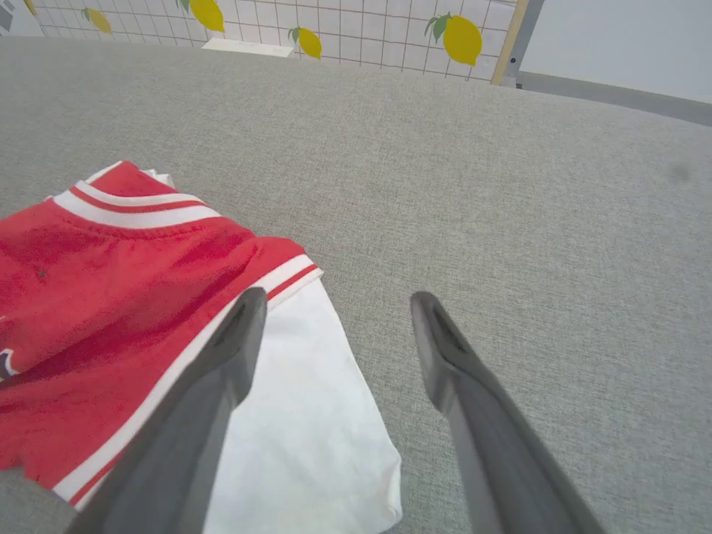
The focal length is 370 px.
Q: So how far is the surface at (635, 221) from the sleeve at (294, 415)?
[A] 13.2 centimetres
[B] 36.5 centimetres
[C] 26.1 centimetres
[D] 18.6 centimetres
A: [C] 26.1 centimetres
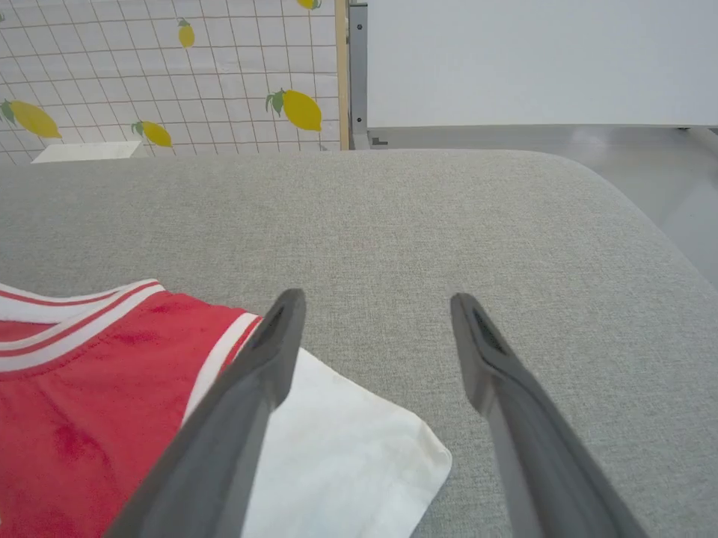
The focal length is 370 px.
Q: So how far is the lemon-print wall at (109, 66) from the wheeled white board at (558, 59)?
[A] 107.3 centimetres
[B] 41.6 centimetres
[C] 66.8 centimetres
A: [A] 107.3 centimetres
